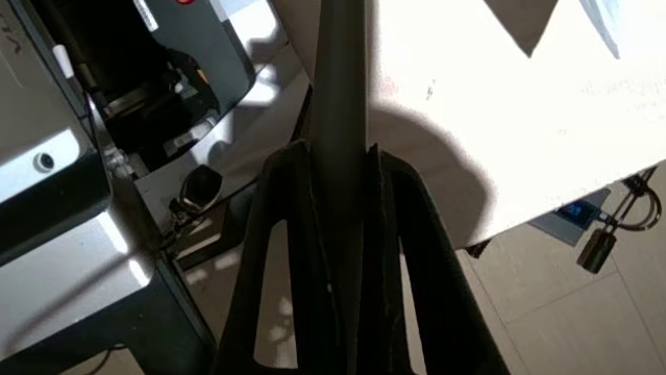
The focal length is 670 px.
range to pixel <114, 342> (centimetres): 40.3
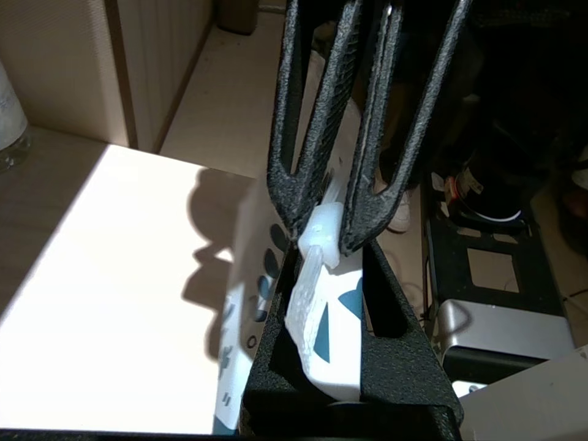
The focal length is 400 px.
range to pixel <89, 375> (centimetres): 23.2
